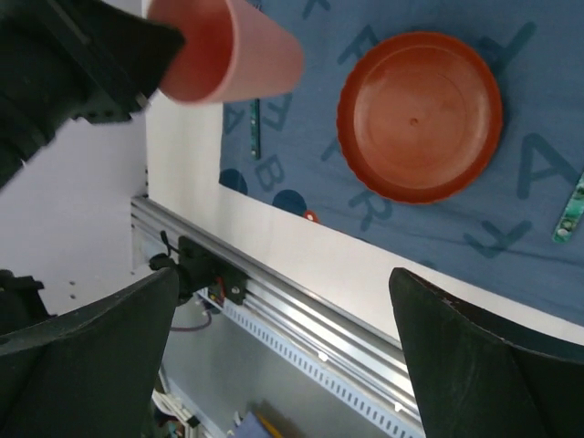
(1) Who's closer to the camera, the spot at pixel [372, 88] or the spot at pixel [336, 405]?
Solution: The spot at pixel [372, 88]
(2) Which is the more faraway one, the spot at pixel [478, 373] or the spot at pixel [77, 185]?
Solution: The spot at pixel [77, 185]
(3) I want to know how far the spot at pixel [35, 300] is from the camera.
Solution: 0.395 m
